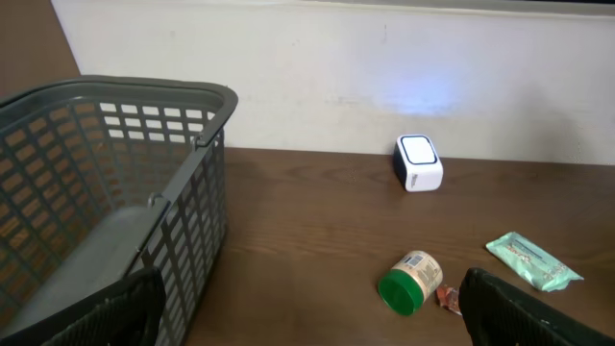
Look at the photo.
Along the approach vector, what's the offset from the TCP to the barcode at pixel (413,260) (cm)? Approx. 30.5 centimetres.
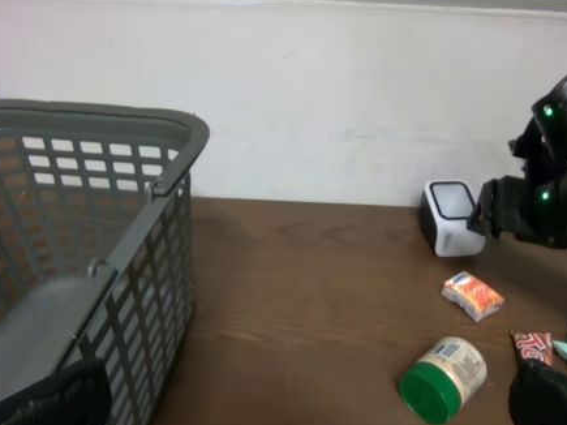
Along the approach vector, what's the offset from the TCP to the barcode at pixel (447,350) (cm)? Approx. 30.4 centimetres.
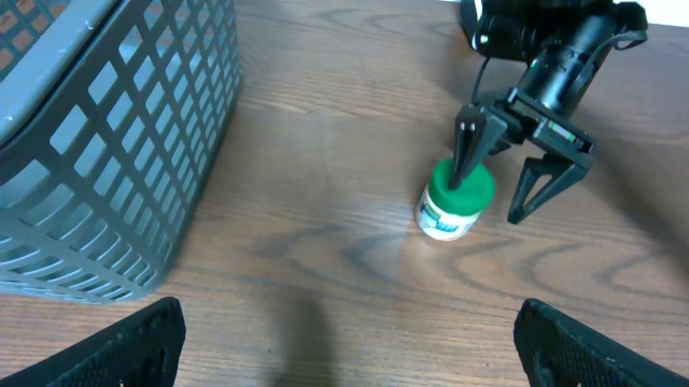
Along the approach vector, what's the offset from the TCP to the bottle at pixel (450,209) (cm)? Approx. 23.9 centimetres.
